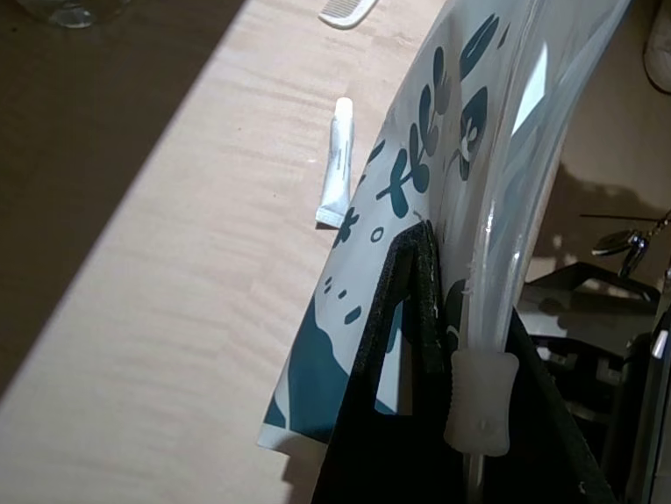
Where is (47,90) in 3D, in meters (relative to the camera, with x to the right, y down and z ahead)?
(-0.153, -0.086, 0.321)

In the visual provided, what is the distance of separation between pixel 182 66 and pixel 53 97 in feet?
0.227

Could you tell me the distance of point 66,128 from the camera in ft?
1.027

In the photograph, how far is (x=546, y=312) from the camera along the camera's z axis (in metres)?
0.807

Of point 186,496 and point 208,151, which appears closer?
point 186,496

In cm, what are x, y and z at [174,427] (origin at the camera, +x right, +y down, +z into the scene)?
(-7.0, 7.8, 25.9)

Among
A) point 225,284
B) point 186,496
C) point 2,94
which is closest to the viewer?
point 186,496

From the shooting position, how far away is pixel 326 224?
29.5 cm

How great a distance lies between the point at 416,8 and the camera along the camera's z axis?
0.347m

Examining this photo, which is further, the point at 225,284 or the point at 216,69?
the point at 216,69

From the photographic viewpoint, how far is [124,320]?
27.6cm

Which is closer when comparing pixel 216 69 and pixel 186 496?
pixel 186 496

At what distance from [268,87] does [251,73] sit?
14 mm

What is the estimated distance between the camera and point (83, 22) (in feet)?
1.082

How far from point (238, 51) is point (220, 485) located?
230 mm

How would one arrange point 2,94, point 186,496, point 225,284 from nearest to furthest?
point 186,496
point 225,284
point 2,94

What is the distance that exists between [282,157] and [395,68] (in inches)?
3.40

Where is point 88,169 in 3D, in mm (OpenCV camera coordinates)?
(-126, -42, 305)

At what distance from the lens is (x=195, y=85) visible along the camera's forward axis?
324 mm

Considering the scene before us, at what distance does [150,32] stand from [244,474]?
24.6 centimetres

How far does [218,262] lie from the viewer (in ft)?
0.941

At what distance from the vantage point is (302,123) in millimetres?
316

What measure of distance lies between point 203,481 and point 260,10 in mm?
259
